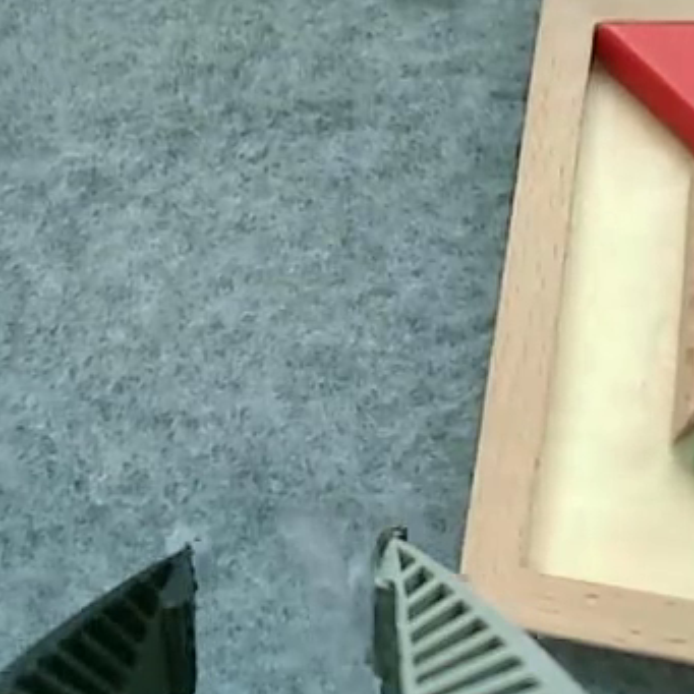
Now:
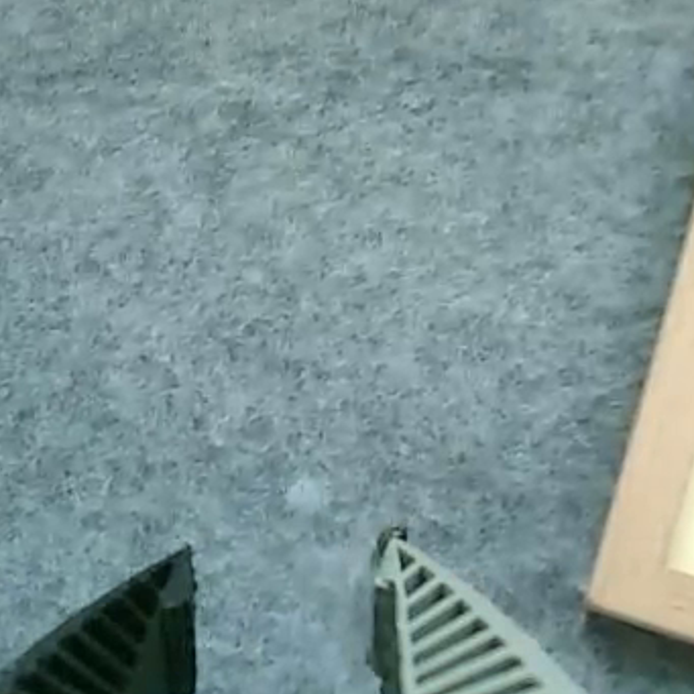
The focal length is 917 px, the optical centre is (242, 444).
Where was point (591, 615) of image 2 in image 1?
hidden
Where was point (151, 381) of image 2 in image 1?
[30, 450]
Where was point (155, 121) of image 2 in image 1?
[9, 197]
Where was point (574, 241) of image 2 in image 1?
[411, 266]
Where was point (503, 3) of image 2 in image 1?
[320, 48]
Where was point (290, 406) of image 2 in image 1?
[163, 457]
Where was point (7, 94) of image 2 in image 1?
out of view
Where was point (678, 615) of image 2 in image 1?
[538, 613]
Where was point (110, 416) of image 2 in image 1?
out of view
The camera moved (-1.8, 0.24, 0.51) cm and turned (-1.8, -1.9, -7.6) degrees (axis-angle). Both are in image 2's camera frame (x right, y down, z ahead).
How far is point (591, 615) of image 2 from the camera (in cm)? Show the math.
Match in image 1: hidden, so can't triangulate
Estimated depth ≈ 14.9 cm
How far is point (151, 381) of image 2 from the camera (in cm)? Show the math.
Match in image 1: (30, 450)
Lens distortion: small
Corrected for the turn = (30, 450) rotated by (1.8, 1.9, 7.6) degrees = (65, 395)
Parallax in x = 65 − 151 = -86 px
Pixels from centre = 65 − 242 = -177 px
Depth = (focal length × move right − pixels from centre × move ahead) / parallax = (917 × (-1.8) − (-177) × 0.51) / (-86) = (-1650.6 − (-90.27)) / (-86) = -1560.33 / (-86) = 18.1 cm
